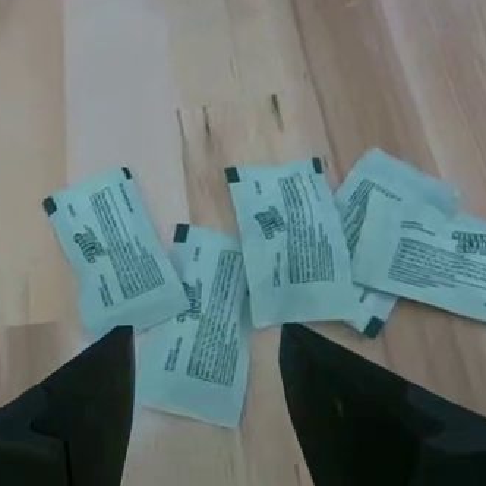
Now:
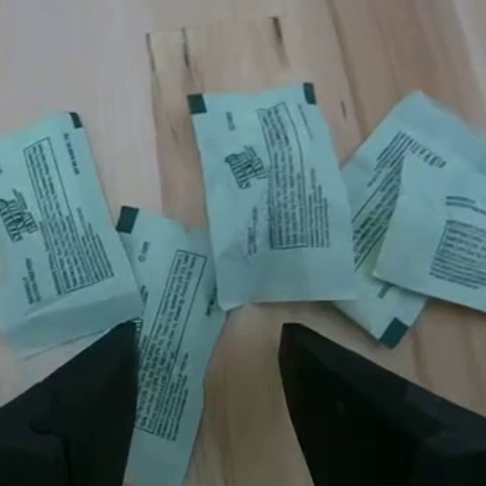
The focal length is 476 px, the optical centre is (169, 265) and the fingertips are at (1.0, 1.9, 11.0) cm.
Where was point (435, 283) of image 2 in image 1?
[393, 283]
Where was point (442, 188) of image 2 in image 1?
[398, 215]
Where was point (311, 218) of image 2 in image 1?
[319, 259]
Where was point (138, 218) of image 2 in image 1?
[190, 231]
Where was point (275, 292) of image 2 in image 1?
[294, 314]
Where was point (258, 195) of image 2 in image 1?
[280, 243]
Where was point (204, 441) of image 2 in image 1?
[253, 386]
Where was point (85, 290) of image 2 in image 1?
[145, 294]
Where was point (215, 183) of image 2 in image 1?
[247, 234]
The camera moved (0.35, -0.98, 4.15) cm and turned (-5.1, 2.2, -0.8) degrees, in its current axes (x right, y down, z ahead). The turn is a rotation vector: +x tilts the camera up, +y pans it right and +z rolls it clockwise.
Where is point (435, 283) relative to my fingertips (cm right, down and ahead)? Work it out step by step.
In image 1: (393, 283)
Lens distortion: small
Corrected for the turn = (393, 283) rotated by (5.1, -2.2, 0.8) degrees = (371, 244)
Parallax in x = 371 - 435 = -64 px
Pixels from centre = 371 - 169 = 202 px
Depth = (focal length * move right - pixels from centre * move ahead) / parallax = (476 * 0.35 - 202 * 4.15) / (-64) = (166.6 - 838.3) / (-64) = -671.7 / (-64) = 10.5 cm
Right of the camera = (x - centre x) * depth / focal length = (435 - 169) * 10.5 / 476 = 5.9 cm
Down from the camera = (y - centre y) * depth / focal length = (283 - 265) * 10.5 / 476 = 0.4 cm
Offset = (right, down, depth) - fingertips = (5.9, 0.4, 10.5) - (1.0, 1.9, 11.0) = (4.9, -1.5, -0.5) cm
If I closed now, would that point be between the fingertips? maybe
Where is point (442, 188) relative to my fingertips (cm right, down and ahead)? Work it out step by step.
In image 1: (398, 215)
Lens distortion: small
Corrected for the turn = (398, 215) rotated by (5.1, -2.2, 0.8) degrees = (380, 176)
Parallax in x = 380 - 442 = -62 px
Pixels from centre = 380 - 169 = 211 px
Depth = (focal length * move right - pixels from centre * move ahead) / parallax = (476 * 0.35 - 211 * 4.15) / (-62) = (166.6 - 875.65) / (-62) = -709.05 / (-62) = 11.4 cm
Right of the camera = (x - centre x) * depth / focal length = (442 - 169) * 11.4 / 476 = 6.5 cm
Down from the camera = (y - centre y) * depth / focal length = (188 - 265) * 11.4 / 476 = -1.8 cm
Offset = (right, down, depth) - fingertips = (6.5, -1.8, 11.4) - (1.0, 1.9, 11.0) = (5.5, -3.7, 0.4) cm
If I closed now, would that point be between the fingertips? no
